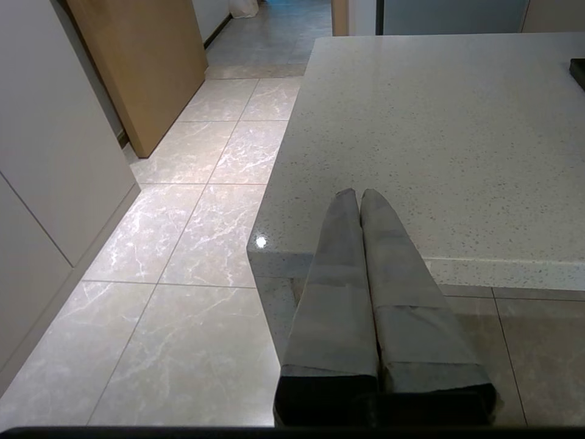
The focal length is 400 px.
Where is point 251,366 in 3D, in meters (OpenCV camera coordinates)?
(-0.116, 0.423, 1.138)

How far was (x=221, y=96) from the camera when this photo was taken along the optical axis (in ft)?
8.614

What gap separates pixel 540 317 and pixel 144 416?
45.20 inches

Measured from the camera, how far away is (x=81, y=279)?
1.474 metres

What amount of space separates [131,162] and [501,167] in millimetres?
1972

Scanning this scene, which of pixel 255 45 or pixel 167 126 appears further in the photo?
pixel 255 45

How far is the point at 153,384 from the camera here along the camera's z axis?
3.730ft

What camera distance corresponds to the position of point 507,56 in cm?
68.1

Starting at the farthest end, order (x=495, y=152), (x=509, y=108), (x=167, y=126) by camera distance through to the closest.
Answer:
(x=167, y=126) → (x=509, y=108) → (x=495, y=152)

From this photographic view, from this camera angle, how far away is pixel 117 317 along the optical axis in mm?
1327

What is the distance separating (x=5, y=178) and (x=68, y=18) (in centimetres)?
88.3

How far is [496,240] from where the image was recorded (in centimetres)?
37.0

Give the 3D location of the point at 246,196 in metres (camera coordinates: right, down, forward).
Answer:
(-0.198, -0.100, 1.766)

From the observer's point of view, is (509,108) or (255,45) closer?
(509,108)

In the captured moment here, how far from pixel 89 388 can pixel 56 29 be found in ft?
3.808

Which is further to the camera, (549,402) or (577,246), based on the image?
(549,402)

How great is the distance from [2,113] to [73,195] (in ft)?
1.146

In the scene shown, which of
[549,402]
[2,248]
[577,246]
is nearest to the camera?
[577,246]

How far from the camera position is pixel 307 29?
3.471 metres

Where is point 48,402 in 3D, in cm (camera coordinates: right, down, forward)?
(-67.9, 51.2, 113.9)

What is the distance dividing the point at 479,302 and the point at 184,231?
1.124m

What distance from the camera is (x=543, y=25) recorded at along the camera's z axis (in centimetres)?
177.2

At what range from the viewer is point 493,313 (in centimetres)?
113.4
